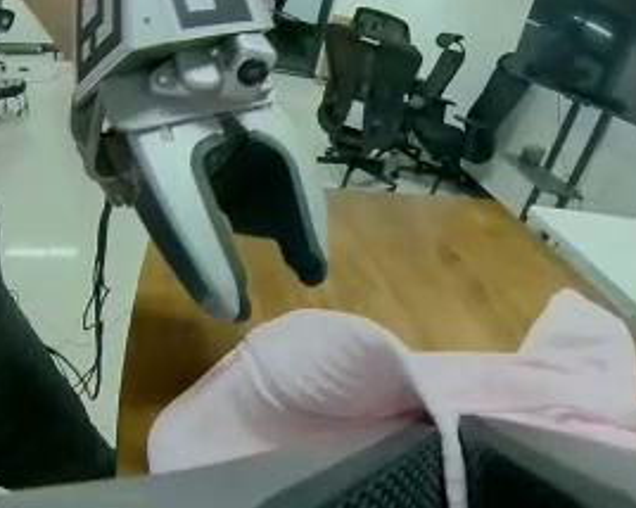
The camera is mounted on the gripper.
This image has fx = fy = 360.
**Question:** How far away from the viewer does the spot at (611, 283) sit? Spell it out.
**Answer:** eighteen inches

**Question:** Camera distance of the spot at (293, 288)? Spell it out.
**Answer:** sixteen inches

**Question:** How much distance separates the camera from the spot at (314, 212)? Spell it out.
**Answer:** nine inches

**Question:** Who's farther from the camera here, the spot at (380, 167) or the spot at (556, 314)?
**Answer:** the spot at (380, 167)

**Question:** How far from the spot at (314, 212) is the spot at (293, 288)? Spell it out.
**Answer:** seven inches

